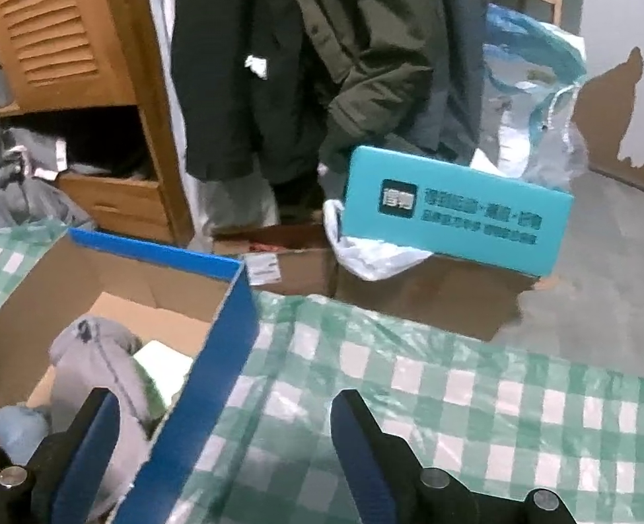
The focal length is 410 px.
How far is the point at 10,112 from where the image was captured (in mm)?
785

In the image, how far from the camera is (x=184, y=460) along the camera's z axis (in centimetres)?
29.0

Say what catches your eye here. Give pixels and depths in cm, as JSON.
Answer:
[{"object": "green-checked worktop", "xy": [475, 396], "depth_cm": 38.5}]

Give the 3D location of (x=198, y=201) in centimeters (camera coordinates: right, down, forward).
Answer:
(-25.3, -12.9, 81.6)

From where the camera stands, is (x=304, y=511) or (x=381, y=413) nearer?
(x=304, y=511)

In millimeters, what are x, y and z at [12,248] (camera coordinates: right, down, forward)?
(-483, -32, 509)

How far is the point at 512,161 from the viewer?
55.1cm

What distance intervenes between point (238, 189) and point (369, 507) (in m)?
0.839

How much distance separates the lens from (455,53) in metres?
0.472

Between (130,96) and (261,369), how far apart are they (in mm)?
614

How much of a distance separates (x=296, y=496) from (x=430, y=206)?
0.411 m

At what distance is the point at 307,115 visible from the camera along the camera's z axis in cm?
62.5

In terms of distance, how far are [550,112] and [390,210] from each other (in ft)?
0.920

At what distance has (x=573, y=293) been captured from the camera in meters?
0.976

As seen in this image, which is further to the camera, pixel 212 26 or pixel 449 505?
pixel 212 26

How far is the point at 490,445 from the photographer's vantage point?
35.5 cm

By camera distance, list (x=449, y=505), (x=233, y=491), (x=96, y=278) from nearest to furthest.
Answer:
(x=449, y=505), (x=233, y=491), (x=96, y=278)

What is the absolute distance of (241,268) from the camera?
0.335m
